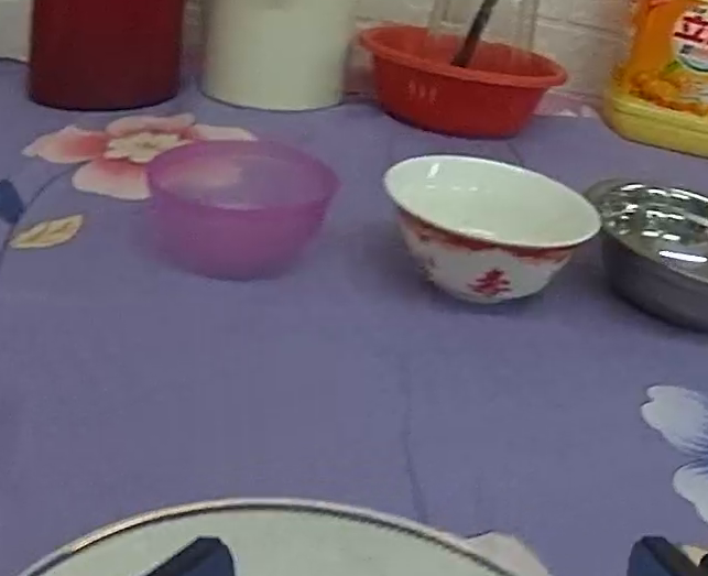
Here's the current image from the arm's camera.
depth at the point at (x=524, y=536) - 10.9 in
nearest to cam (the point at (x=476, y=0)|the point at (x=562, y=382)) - The point at (x=562, y=382)
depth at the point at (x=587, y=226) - 16.4 in
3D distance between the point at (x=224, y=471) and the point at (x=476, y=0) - 19.4 in
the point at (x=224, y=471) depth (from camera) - 11.4 in
